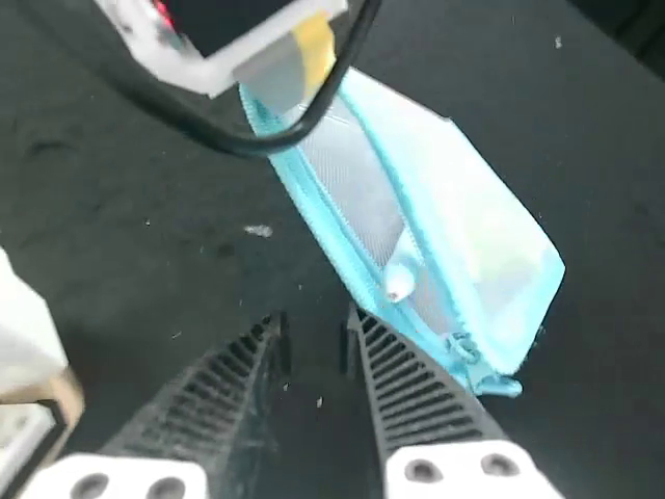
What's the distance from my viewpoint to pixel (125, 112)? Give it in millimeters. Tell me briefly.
Pixel (125, 112) appears at a camera distance of 312mm.
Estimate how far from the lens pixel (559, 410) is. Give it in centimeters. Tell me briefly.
The estimated depth of pixel (559, 410) from the camera is 26.0cm.
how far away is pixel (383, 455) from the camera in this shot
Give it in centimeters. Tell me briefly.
The z-distance from the camera to pixel (383, 455) is 7.9cm.
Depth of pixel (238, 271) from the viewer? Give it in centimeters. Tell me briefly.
Pixel (238, 271) is at a depth of 27.2cm.
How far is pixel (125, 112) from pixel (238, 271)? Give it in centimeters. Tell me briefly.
The real-world distance between pixel (125, 112) and pixel (238, 271) is approximately 13.7cm.
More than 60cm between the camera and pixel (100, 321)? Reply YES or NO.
NO.
